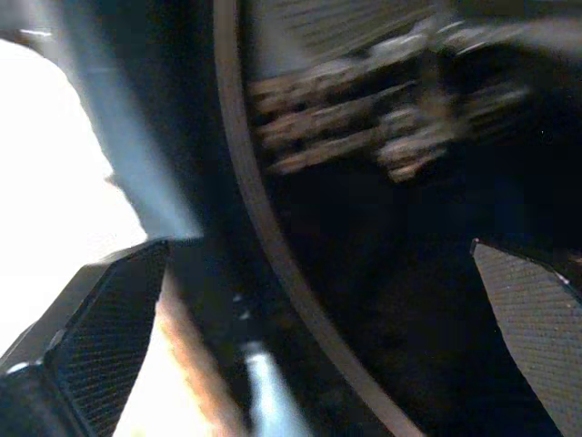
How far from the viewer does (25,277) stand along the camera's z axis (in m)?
0.181

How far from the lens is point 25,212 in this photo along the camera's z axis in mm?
183

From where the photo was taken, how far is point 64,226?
180 millimetres

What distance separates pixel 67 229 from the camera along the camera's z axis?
180 millimetres

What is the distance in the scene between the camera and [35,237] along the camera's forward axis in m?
0.182

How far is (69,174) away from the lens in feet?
0.582

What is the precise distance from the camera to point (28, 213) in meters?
0.182

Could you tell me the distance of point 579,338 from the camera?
8.4cm
